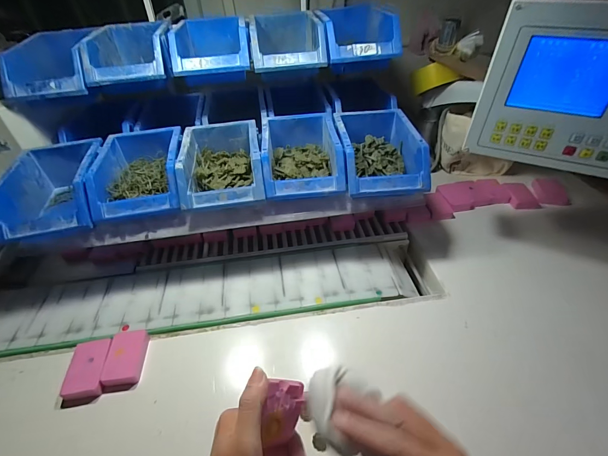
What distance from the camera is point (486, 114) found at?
1.459 feet

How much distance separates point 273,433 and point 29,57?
68.4cm

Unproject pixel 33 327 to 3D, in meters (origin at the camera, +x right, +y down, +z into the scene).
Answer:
(-0.403, 0.149, 0.464)

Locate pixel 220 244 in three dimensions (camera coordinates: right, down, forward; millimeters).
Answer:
(-159, 32, 597)

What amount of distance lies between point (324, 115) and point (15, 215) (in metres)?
0.50

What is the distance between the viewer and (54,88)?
486mm

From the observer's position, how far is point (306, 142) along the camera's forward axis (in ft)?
1.96

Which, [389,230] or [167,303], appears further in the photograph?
[389,230]

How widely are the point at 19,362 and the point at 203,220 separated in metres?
0.31

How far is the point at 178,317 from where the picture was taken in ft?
1.54

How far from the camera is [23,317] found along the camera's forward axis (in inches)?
18.76

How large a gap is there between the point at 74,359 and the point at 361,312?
39.6cm

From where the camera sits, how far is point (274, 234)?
0.61m

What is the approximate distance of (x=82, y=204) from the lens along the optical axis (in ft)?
1.43

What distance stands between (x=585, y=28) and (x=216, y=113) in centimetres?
64.1

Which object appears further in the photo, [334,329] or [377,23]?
[377,23]

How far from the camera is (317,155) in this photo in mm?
544

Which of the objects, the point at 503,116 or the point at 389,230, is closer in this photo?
the point at 503,116

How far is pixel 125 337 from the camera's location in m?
0.44

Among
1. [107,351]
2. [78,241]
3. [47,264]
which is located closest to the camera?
[107,351]

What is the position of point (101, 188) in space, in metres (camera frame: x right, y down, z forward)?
(-0.299, -0.059, 0.462)

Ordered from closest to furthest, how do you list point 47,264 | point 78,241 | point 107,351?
1. point 107,351
2. point 78,241
3. point 47,264

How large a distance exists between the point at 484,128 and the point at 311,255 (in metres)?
0.33
